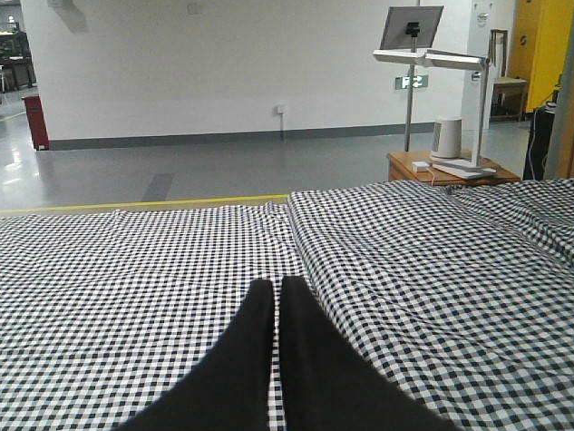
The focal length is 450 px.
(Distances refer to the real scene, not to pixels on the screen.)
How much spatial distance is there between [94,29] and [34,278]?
11.940ft

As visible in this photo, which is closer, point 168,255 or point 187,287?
point 187,287

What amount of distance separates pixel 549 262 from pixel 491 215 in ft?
1.172

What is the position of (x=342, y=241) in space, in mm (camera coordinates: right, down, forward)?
(137, 65, 1121)

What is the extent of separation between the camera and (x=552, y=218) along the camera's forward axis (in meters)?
1.238

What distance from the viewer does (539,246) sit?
107.5 centimetres

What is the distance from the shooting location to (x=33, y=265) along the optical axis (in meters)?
1.192

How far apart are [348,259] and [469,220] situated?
1.185 feet

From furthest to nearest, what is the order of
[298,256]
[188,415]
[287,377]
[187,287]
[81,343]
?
[298,256], [187,287], [81,343], [287,377], [188,415]

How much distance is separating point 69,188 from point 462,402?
341.4 cm

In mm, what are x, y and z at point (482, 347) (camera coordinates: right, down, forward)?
(298, 200, 706)

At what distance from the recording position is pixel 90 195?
10.636 feet

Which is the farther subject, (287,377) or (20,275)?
(20,275)

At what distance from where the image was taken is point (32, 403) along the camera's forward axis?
29.08 inches

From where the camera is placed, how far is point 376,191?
139.1 cm

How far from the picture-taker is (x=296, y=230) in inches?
49.86

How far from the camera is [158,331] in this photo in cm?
90.5

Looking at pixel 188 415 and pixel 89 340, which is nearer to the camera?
pixel 188 415

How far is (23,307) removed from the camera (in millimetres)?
1004

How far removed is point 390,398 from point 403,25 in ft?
7.710

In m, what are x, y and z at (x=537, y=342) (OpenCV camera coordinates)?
(0.378, 0.191, 0.703)

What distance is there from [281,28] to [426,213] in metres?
3.511

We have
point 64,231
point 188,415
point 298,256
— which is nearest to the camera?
point 188,415
